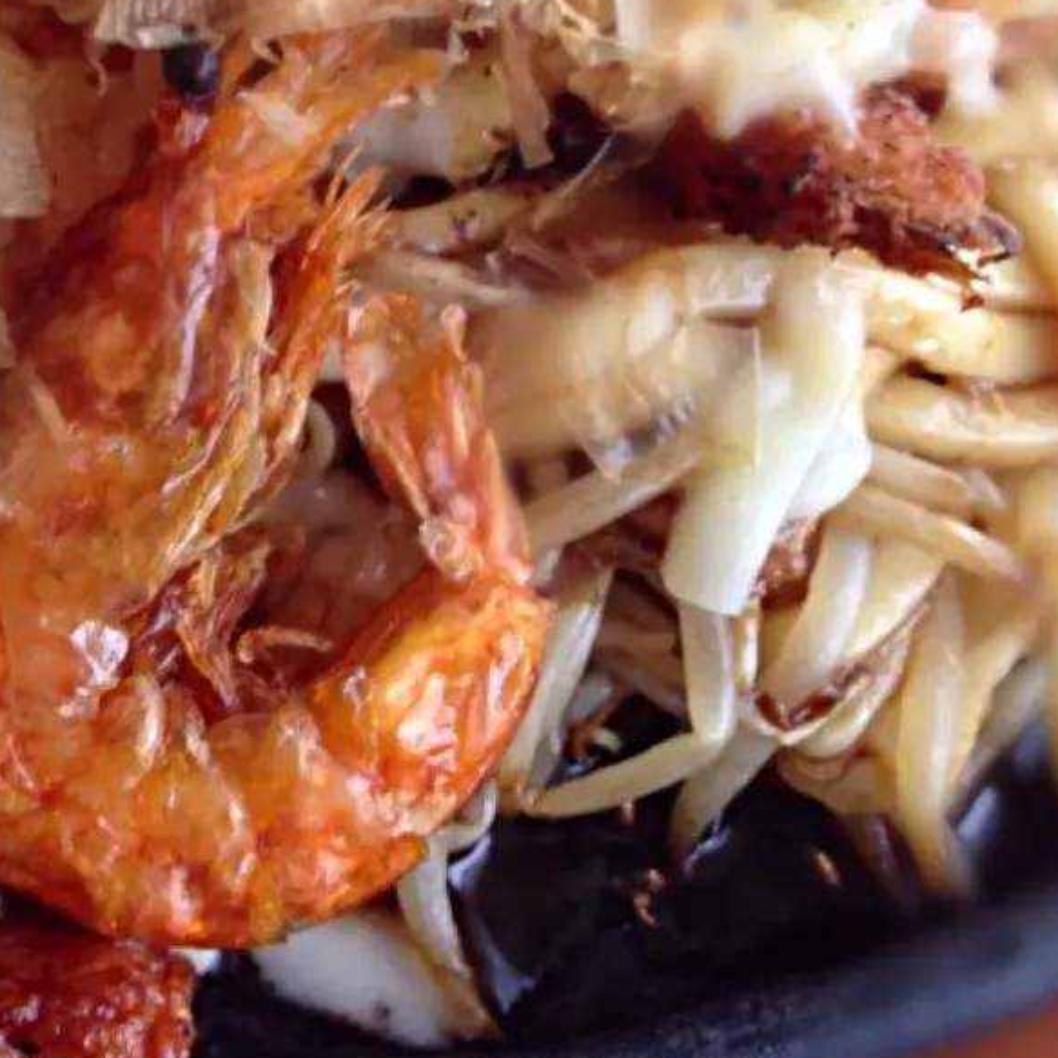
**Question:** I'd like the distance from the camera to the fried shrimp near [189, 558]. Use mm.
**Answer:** 265 mm

